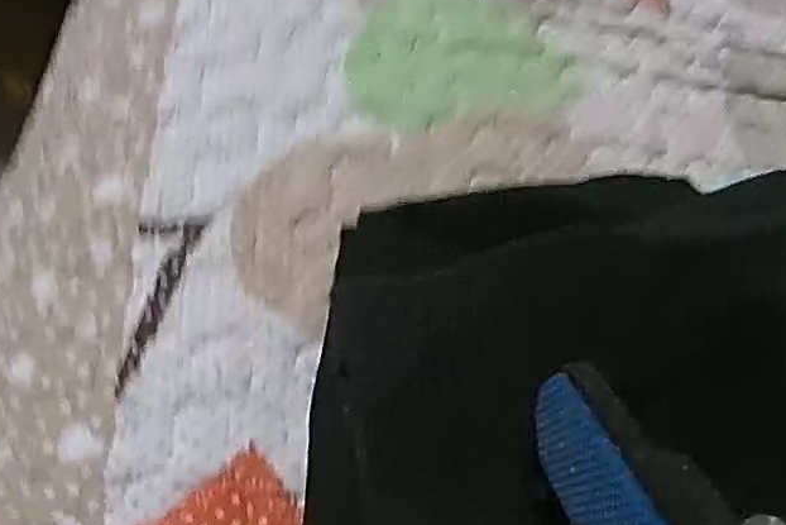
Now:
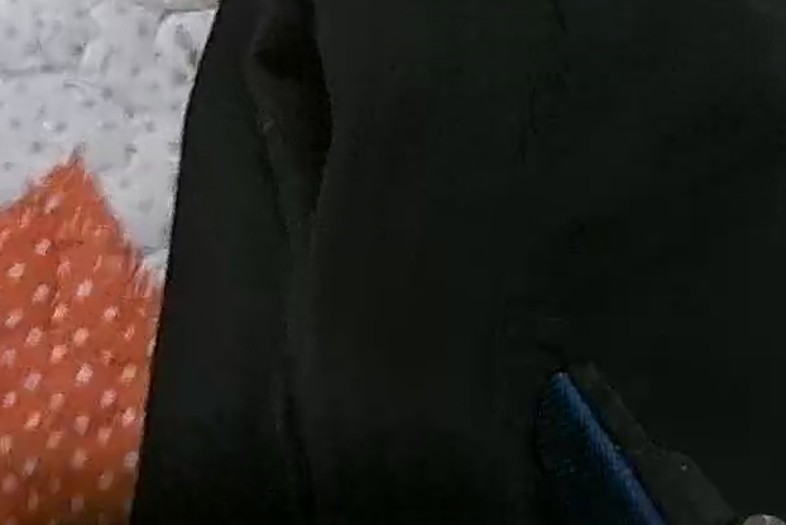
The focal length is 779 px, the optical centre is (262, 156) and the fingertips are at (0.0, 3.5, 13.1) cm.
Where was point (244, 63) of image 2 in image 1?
[334, 378]
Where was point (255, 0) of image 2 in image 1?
[334, 341]
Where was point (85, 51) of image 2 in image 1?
[250, 382]
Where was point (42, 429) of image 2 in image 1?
out of view
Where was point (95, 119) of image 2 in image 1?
[261, 422]
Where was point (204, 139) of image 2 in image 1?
[319, 425]
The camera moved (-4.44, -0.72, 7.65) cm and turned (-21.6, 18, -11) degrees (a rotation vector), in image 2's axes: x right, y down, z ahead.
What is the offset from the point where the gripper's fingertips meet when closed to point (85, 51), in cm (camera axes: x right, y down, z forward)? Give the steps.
In image 1: (250, 382)
Lens distortion: small
With the camera's turn undone = (250, 382) rotated by (21.6, -18, 11) degrees = (-17, 55)
Disparity in x = -17 - 85 = -102 px
Pixels from centre = -17 - 262 = -279 px
Depth = (focal length * move right - pixels from centre * move ahead) / disparity = (779 * (-4.44) - (-279) * 7.65) / (-102) = (-3458.76 - (-2134.35)) / (-102) = -1324.41 / (-102) = 13.0 cm
Right of the camera = (x - centre x) * depth / focal length = (85 - 262) * 13.0 / 779 = -3.0 cm
Down from the camera = (y - centre y) * depth / focal length = (51 - 156) * 13.0 / 779 = -1.8 cm
Offset = (right, down, depth) - fingertips = (-3.0, -1.8, 13.0) - (0.0, 3.5, 13.1) = (-3.0, -5.3, -0.1) cm
Is that point where the fingertips would close? no
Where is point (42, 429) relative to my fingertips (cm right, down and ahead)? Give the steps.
In image 1: out of view, so can't triangulate
Depth by eye ~ 11.3 cm
Right of the camera ~ -3.4 cm
Down from the camera ~ 4.3 cm
Offset = (right, down, depth) - fingertips = (-3.4, 4.3, 11.3) - (0.0, 3.5, 13.1) = (-3.4, 0.8, -1.8) cm
Is that point where the fingertips would close? maybe
